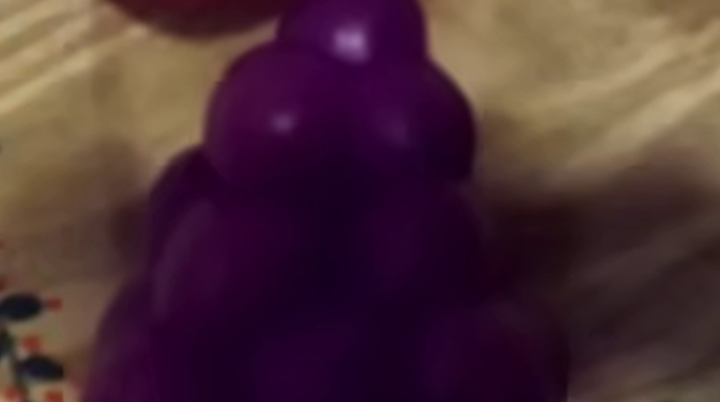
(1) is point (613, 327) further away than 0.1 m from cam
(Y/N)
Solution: Y
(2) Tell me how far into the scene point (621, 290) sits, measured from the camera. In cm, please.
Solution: 16.5 cm
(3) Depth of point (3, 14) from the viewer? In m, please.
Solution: 0.169 m
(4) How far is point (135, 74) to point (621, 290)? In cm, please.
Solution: 9.0 cm
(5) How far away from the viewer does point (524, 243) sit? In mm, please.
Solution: 166 mm
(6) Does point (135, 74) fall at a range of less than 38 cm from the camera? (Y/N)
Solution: Y
